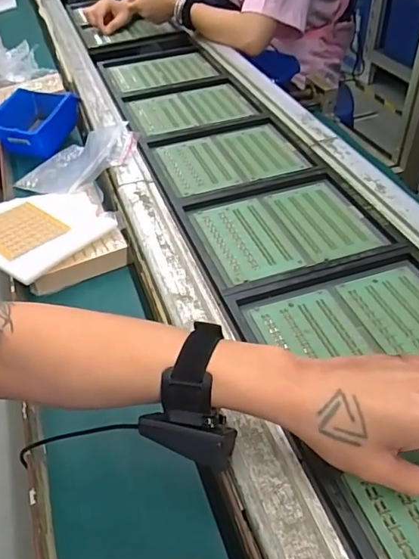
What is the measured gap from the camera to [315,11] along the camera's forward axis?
1.149 metres

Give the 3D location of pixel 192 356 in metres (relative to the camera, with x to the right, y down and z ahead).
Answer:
(-0.012, 0.054, 0.339)

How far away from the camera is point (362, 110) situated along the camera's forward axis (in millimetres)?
2343

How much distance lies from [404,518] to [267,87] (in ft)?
2.348

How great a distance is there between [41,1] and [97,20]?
1.071 feet

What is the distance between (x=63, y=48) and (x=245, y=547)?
1010mm

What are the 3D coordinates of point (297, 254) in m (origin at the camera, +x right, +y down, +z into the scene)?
(0.097, -0.027, 0.544)

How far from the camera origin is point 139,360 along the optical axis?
13.21 inches

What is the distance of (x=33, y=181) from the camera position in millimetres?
766

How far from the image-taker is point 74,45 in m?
1.034

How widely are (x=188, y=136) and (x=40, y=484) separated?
20.98 inches

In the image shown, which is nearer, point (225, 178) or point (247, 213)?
point (247, 213)

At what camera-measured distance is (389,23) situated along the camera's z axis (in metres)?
2.300

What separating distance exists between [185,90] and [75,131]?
21.1cm

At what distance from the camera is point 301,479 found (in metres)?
0.354

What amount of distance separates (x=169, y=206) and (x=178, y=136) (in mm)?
183

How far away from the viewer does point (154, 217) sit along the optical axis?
59.1cm

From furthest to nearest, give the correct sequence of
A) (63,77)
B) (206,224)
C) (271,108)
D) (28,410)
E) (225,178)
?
(63,77) > (271,108) > (225,178) > (206,224) > (28,410)

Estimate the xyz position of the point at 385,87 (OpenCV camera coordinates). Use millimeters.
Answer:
(863, -941, 2480)

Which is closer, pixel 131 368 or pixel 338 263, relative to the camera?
pixel 131 368

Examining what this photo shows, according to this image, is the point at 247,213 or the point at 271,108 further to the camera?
the point at 271,108

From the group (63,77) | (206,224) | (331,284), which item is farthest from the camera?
(63,77)

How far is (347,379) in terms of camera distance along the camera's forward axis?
32.3 cm
